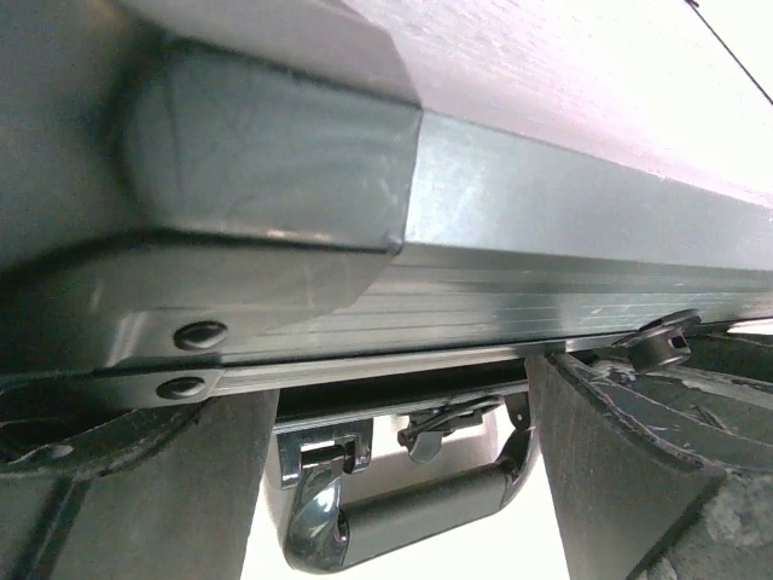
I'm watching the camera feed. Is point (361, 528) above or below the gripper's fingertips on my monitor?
below
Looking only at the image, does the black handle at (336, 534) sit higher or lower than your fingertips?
lower
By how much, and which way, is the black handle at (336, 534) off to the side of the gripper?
26 millimetres to the left
